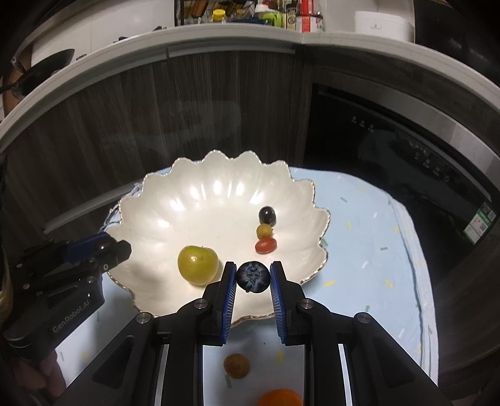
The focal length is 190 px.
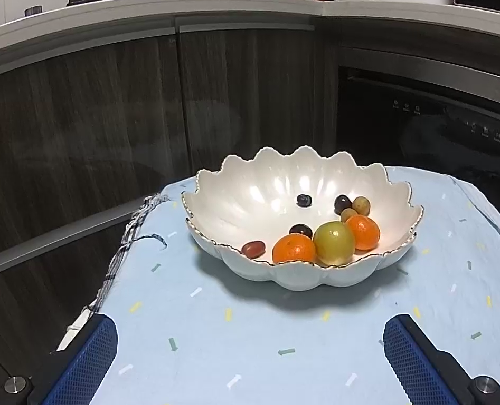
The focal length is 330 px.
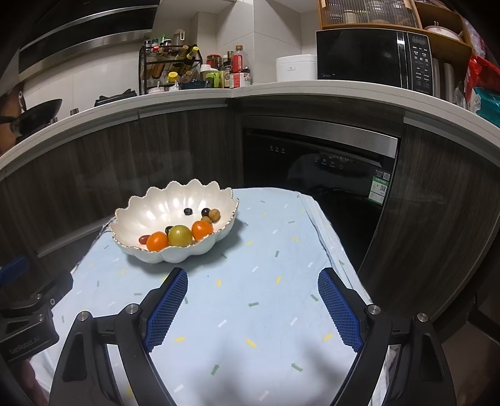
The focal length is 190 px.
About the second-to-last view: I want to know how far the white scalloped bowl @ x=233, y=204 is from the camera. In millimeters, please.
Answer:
450 mm
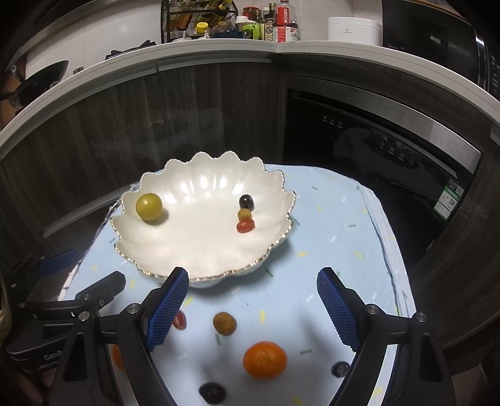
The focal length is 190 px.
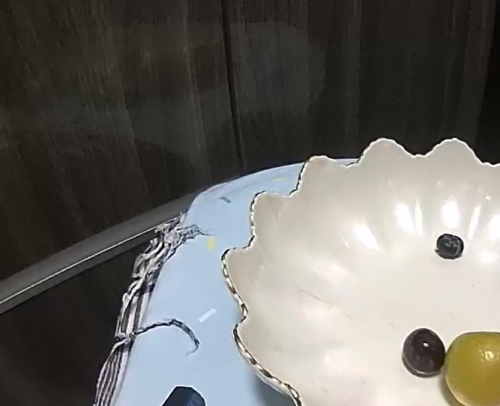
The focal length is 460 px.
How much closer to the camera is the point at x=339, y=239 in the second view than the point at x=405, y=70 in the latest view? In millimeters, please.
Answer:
281 mm
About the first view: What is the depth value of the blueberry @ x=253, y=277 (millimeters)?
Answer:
108 mm
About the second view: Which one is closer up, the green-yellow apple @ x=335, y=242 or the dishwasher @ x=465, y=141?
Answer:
the green-yellow apple
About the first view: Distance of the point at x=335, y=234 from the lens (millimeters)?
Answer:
278 mm
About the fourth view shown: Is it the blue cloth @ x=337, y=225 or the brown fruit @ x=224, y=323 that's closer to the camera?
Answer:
the brown fruit
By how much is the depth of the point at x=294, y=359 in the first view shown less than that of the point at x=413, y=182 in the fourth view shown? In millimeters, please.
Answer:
155 mm
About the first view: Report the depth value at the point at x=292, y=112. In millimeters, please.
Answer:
557 mm
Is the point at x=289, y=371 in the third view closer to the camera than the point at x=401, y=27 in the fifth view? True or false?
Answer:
true
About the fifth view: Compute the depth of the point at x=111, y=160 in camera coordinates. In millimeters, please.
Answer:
481 mm
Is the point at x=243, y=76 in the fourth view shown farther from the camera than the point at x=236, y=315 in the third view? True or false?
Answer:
true
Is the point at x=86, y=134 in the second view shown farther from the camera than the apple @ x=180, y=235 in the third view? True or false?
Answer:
true
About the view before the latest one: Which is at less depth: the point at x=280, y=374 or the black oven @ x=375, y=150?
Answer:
the point at x=280, y=374
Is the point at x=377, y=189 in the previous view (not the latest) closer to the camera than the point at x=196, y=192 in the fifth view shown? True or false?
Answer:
true
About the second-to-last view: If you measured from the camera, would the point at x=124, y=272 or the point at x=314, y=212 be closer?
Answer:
the point at x=124, y=272
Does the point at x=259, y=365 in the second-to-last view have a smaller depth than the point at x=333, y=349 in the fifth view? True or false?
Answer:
true
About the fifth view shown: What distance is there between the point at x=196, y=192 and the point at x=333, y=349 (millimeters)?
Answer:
316 mm
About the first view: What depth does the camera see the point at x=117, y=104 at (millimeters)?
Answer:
317 mm
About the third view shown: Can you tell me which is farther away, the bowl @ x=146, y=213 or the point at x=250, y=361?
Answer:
the bowl @ x=146, y=213
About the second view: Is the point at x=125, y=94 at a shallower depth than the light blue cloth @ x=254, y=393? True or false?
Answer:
false
